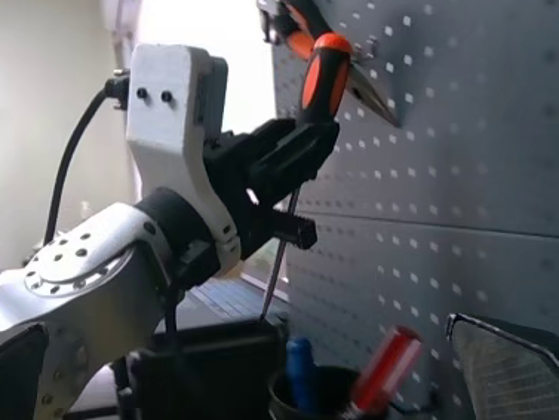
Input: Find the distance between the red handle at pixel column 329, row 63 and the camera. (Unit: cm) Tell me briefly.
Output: Estimated at 32.8 centimeters.
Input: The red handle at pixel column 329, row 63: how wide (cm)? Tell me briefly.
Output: I'd put it at 2.3 centimeters.
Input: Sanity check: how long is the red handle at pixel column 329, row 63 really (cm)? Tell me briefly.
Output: Looks like 5.0 centimeters.
